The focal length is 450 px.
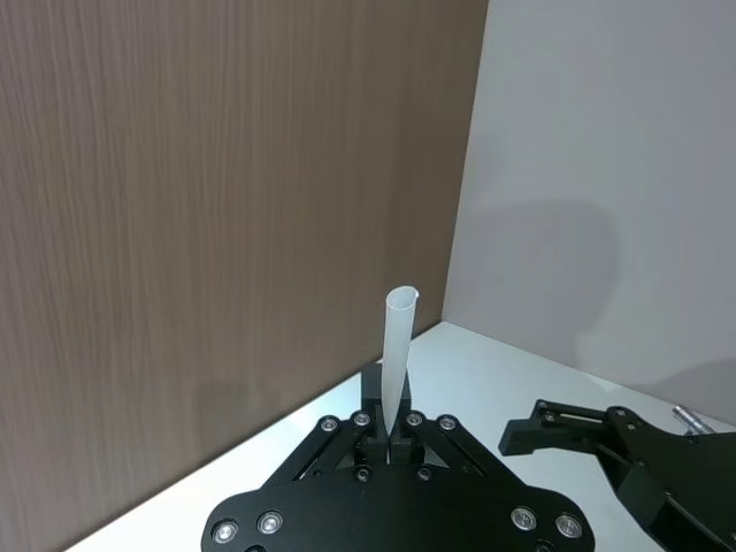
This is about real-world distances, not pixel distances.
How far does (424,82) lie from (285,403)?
1.452 feet

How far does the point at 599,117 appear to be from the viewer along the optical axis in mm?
595

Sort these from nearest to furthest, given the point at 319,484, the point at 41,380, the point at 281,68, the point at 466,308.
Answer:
the point at 319,484 → the point at 41,380 → the point at 281,68 → the point at 466,308

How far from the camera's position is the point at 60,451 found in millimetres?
344

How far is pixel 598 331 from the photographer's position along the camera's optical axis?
0.678 metres

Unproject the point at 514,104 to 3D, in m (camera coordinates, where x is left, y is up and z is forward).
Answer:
(-0.216, 0.255, 0.658)

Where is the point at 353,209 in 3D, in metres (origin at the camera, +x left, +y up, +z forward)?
(0.016, 0.082, 0.545)

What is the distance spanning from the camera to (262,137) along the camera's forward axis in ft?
1.328

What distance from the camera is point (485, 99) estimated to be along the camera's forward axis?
2.240ft

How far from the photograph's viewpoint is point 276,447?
50.6 centimetres

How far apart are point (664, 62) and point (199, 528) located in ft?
2.326

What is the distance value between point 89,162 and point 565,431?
32.8cm

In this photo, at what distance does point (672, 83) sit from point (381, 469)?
61.2 centimetres

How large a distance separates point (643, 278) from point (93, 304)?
651mm

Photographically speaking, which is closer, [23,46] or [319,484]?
[319,484]

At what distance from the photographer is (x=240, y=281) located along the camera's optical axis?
1.437ft

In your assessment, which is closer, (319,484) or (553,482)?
(319,484)

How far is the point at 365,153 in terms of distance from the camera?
528 millimetres

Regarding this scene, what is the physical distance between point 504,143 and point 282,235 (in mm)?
402

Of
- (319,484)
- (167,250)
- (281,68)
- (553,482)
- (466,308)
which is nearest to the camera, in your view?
(319,484)

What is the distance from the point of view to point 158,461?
42.4 centimetres

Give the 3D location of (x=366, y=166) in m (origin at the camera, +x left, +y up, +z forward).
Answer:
(0.001, 0.133, 0.537)
